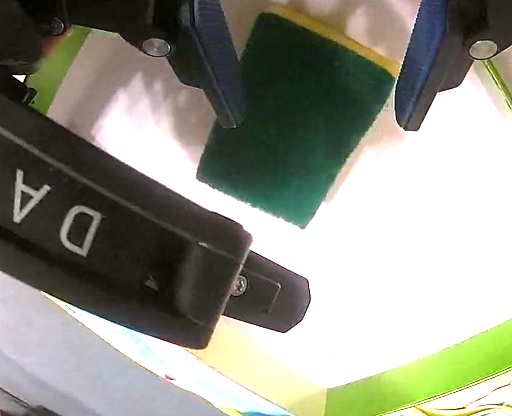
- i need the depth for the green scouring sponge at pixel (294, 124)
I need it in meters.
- 0.157 metres
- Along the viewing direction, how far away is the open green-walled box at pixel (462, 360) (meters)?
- 0.192 metres
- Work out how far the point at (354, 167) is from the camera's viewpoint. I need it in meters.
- 0.191 metres
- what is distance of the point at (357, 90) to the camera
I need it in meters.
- 0.141 metres
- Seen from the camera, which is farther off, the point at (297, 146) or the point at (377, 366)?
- The point at (377, 366)
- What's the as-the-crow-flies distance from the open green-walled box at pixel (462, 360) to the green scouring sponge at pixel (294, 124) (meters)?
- 0.176 metres
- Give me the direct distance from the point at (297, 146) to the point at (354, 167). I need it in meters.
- 0.045 metres
